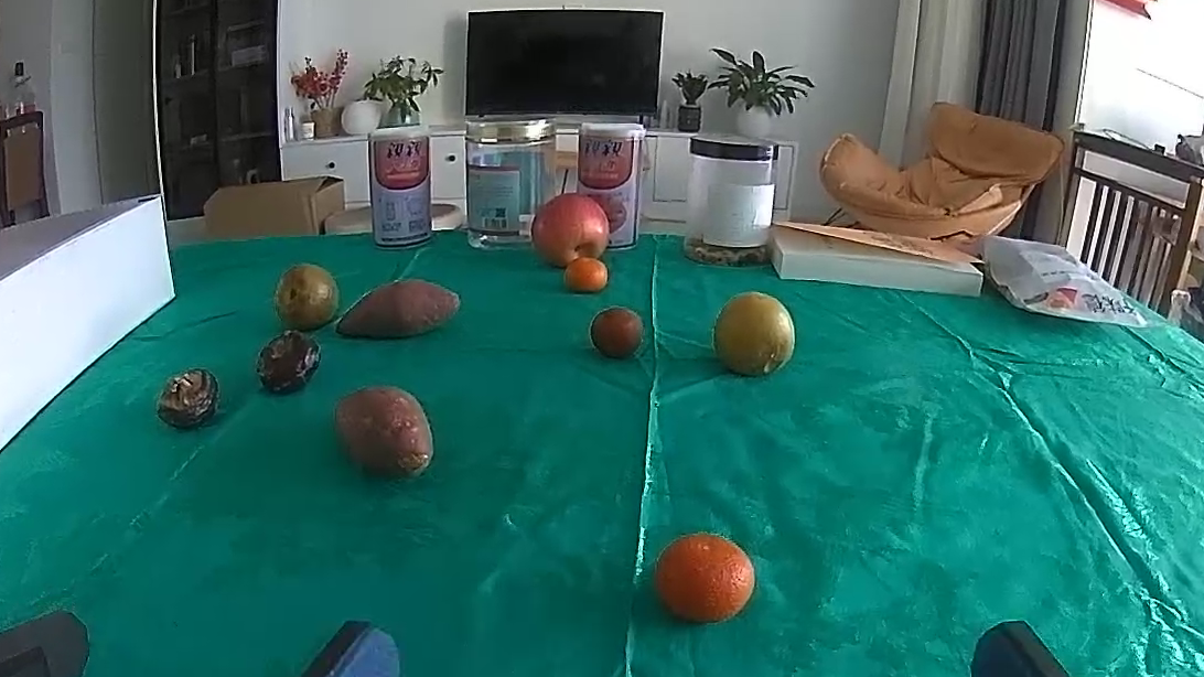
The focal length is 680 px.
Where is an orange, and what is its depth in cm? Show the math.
Location: (705, 576)
Opposite edges: (657, 563), (751, 594)
Apparent size = √((751 − 657)² + (594 − 563)²) = 99 px
Physical size ≈ 3.4 cm
Depth = focal length × physical size / apparent size = 680 × 3.4 / 99 = 23.4 cm
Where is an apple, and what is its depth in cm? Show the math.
Location: (570, 227)
Opposite edges: (531, 239), (608, 219)
Apparent size = √((608 − 531)² + (239 − 219)²) = 80 px
Physical size ≈ 6.7 cm
Depth = focal length × physical size / apparent size = 680 × 6.7 / 80 = 57.0 cm
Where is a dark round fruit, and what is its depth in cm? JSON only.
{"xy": [288, 356], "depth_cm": 34.7}
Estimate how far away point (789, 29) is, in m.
2.569
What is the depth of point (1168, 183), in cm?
170.6
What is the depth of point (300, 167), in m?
2.566
